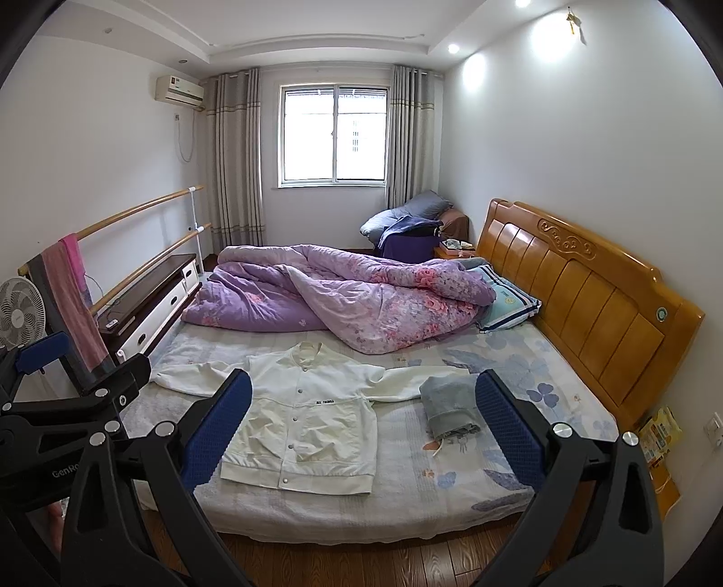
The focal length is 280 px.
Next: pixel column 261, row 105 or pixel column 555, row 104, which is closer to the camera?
The nearer one is pixel column 555, row 104.
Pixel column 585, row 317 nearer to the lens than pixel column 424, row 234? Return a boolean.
True
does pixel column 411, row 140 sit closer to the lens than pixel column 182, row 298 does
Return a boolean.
False
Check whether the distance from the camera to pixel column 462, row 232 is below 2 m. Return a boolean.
False
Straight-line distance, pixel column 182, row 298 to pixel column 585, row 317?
approx 3.04 m
